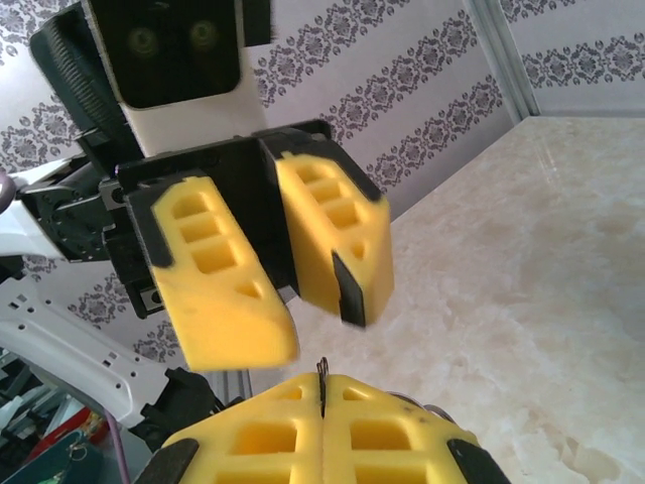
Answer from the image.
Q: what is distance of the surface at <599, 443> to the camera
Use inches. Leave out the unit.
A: 11.8
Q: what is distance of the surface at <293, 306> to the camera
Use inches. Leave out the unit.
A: 29.1
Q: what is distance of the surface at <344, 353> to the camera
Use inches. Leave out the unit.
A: 21.7
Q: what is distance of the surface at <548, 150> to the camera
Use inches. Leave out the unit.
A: 25.3
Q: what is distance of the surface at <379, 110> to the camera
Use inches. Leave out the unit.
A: 29.4
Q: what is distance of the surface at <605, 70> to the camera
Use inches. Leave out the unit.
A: 24.2
